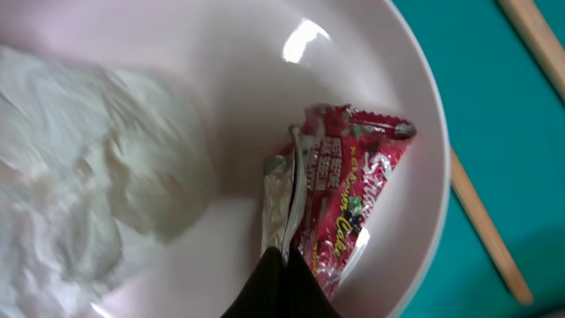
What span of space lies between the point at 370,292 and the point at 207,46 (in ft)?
0.392

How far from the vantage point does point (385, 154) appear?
10.7cm

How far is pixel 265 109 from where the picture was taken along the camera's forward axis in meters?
0.114

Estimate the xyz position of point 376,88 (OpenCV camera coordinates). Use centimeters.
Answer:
(3.4, -2.6, 10.4)

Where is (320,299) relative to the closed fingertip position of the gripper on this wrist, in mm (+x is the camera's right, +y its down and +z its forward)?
(9, -4, -34)

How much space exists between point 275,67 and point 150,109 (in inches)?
2.07

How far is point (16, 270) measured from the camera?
11.9cm

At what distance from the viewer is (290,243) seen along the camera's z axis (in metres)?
0.097

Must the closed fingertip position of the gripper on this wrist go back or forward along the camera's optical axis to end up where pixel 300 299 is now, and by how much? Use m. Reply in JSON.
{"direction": "back", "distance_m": 0.034}

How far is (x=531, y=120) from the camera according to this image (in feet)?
0.383

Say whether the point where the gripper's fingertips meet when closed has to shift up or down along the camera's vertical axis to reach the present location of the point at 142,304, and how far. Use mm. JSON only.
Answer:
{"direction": "down", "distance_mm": 36}

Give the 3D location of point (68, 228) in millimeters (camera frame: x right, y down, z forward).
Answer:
(-93, 30, 123)

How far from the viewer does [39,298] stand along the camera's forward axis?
12.3cm

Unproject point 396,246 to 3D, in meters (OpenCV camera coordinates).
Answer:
(0.046, 0.035, 0.116)

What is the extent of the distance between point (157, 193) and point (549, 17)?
0.556 ft

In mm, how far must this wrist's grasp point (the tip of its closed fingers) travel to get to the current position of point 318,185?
30

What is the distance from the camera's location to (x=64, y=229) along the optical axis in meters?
0.123

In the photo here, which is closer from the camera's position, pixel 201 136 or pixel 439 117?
pixel 439 117

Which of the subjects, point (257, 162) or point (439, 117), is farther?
point (257, 162)

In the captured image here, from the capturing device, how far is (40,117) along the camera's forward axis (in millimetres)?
111

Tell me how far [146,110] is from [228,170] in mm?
40

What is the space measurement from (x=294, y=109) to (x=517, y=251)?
122 millimetres

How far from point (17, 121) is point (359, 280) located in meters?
0.153

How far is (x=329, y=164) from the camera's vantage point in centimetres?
10.4
